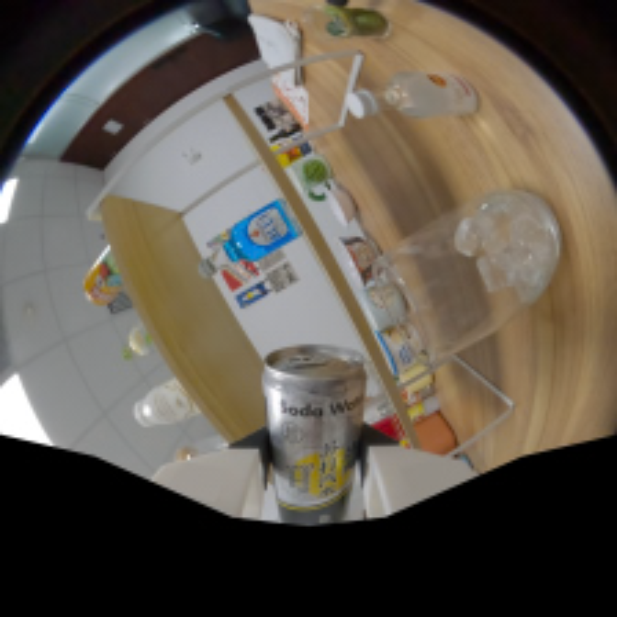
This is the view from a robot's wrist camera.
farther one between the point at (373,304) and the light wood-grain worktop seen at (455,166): The point at (373,304).
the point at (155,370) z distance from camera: 1825 millimetres.
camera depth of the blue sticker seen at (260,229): 184 millimetres.
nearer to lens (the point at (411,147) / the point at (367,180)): The point at (411,147).
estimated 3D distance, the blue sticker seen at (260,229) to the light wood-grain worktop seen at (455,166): 190 millimetres.
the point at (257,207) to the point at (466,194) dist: 1961 millimetres.
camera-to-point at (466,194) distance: 171 millimetres.
